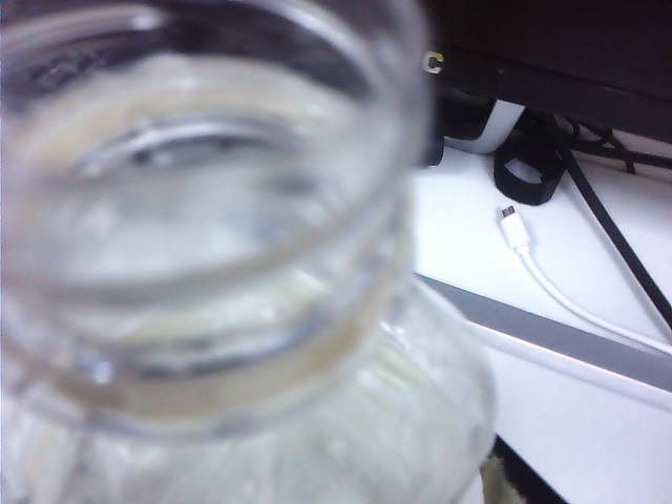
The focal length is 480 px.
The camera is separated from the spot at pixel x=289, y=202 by 0.25m.
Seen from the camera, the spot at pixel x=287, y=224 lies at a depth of 0.25m.
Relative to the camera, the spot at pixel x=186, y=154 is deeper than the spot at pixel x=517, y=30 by 0.09m.
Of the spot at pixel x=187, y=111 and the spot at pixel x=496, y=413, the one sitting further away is the spot at pixel x=187, y=111.
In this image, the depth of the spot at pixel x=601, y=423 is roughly 0.19m.
